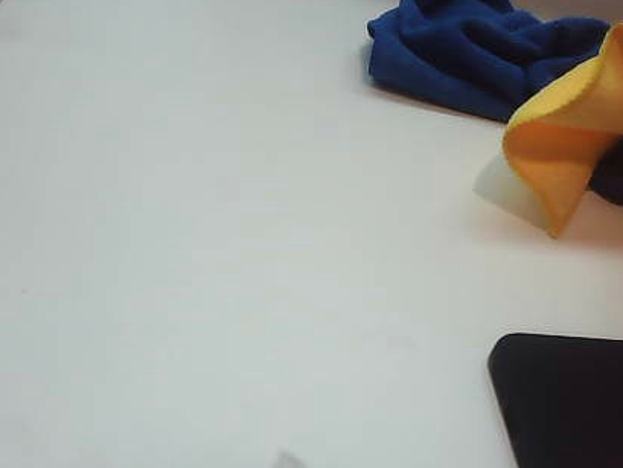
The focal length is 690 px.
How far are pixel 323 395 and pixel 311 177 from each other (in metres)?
0.13

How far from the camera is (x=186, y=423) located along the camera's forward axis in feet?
0.74

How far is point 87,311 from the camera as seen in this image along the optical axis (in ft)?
0.84

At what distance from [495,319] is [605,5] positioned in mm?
437

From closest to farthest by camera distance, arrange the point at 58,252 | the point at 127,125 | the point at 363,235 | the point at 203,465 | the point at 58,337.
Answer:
the point at 203,465 < the point at 58,337 < the point at 58,252 < the point at 363,235 < the point at 127,125

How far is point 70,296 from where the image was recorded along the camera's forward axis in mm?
260

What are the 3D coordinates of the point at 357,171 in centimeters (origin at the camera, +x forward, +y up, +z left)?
(35.5, 3.2, -2.3)

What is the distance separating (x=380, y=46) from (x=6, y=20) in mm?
218

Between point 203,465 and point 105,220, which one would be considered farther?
point 105,220

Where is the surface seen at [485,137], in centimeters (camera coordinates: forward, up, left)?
(40.2, 5.6, -10.1)

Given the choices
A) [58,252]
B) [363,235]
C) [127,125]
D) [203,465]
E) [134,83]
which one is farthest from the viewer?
[134,83]

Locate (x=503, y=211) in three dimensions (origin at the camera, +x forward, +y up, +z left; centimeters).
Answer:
(34.9, 1.2, -9.7)

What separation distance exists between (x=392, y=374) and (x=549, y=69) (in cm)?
25.5

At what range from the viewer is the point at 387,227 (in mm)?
324

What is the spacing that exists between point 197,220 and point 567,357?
0.537 ft

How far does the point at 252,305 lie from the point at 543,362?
11.4 centimetres

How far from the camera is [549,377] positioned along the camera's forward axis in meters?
0.26

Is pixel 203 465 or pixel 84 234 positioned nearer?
pixel 203 465

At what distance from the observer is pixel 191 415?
0.752 feet

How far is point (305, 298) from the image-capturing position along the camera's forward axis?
279 mm

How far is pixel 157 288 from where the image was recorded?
0.27 meters

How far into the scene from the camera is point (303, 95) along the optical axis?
1.327 ft
